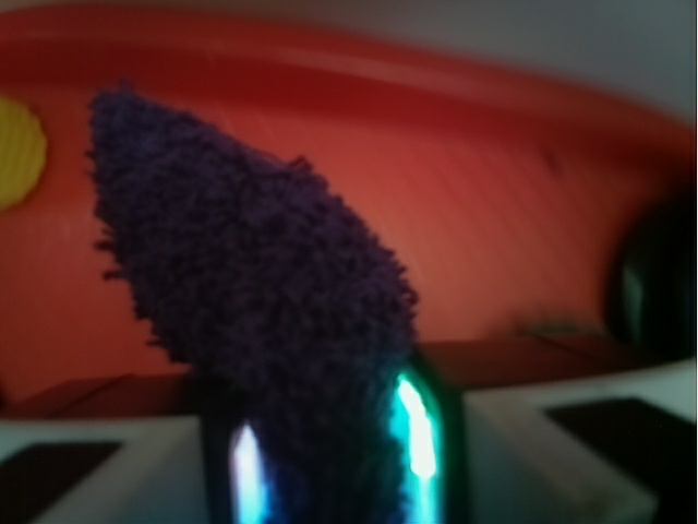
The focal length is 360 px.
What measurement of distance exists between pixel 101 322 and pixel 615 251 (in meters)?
0.163

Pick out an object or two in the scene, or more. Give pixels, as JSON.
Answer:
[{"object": "rag", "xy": [251, 295]}]

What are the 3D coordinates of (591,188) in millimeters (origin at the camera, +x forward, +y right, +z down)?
(117, 88, -27)

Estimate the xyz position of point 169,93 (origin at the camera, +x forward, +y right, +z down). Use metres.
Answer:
(0.106, -0.049, -0.053)

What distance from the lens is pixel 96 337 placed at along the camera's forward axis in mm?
102

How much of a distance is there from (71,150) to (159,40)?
42 mm

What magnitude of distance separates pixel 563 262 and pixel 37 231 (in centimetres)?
16.4

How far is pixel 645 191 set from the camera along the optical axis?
0.113 meters

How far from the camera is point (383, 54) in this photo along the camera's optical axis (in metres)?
0.096

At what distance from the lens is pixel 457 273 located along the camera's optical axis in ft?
0.369

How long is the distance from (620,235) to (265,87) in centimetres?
12.3

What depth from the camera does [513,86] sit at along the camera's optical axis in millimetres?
99

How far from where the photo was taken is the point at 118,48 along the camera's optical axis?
0.312ft

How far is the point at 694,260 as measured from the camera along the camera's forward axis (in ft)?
0.290

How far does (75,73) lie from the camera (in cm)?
10.0
